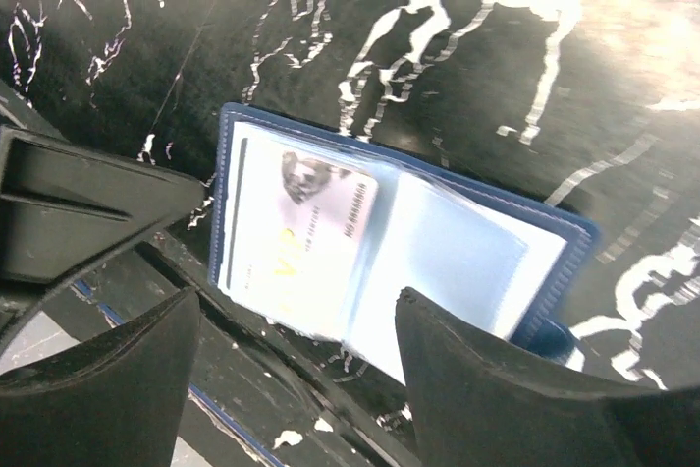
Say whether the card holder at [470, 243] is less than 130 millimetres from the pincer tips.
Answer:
yes
